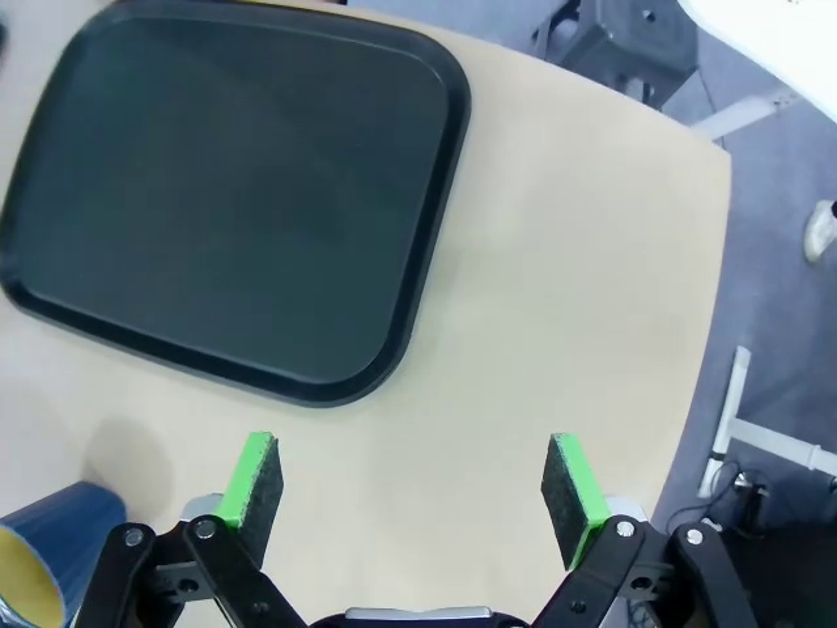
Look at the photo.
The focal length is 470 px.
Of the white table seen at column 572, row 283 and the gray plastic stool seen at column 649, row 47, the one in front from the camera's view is the white table.
